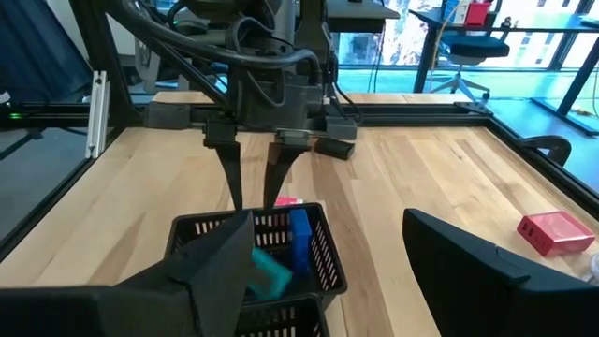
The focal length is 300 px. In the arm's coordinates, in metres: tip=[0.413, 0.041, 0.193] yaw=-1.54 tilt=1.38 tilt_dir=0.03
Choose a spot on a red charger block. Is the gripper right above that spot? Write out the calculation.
Red charger block: pixel (552, 230)
Where the gripper would land: below the picture
Error right in the picture ≈ 0.272 m
Error up in the picture ≈ 0.173 m
Picture right, in the arm's axes = (cos(yaw), sin(yaw)) = (cos(-1.54), sin(-1.54)) = (0.031, -1.000)
Picture up, in the arm's axes = (-sin(yaw), cos(yaw)) = (1.000, 0.031)
Move = error right × picture right + error up × picture up = 0.272 × (0.031, -1.000) + 0.173 × (1.000, 0.031) = (0.181, -0.267) m
Goal = tip + move = (0.413, 0.041) + (0.181, -0.267) = (0.594, -0.226) m
Length of the move = √(0.181² + (-0.267)²) = 0.323 m
Lined up (within 0.02 m)? 0.323 ≥ 0.02, so no
